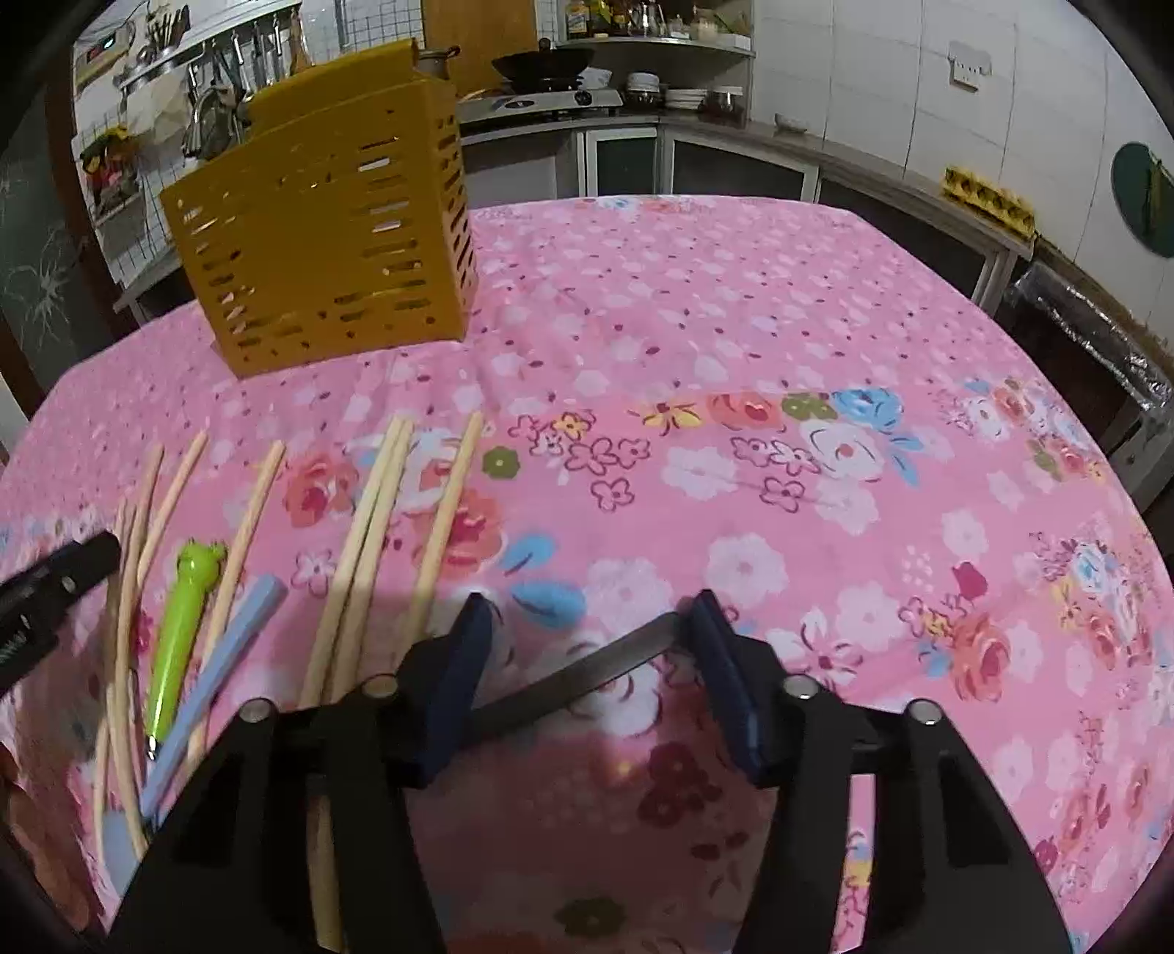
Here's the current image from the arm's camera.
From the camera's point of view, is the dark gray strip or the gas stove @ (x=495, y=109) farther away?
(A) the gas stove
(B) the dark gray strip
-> A
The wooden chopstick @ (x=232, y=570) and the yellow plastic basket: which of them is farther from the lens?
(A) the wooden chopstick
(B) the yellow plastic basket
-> B
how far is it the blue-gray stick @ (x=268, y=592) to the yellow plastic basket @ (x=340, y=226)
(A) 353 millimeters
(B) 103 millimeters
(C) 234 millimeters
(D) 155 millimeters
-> D
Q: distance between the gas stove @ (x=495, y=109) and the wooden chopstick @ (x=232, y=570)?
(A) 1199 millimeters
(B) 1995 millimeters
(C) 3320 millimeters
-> A
